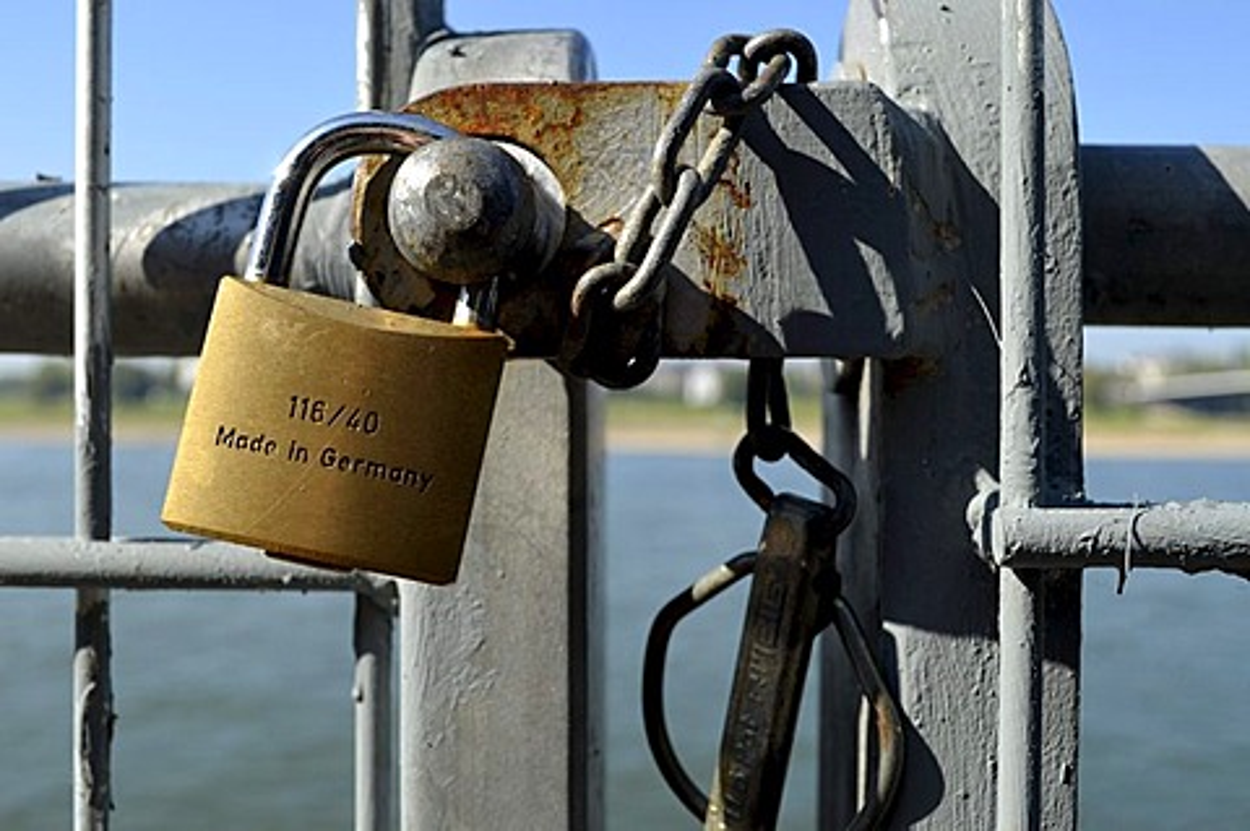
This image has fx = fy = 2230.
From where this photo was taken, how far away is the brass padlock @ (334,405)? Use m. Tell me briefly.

It's about 0.293 meters away.

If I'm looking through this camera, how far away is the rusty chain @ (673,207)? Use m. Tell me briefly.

The camera is 0.294 meters from the rusty chain @ (673,207).

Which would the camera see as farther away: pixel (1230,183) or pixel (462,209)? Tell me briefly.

Pixel (1230,183) is the more distant one.

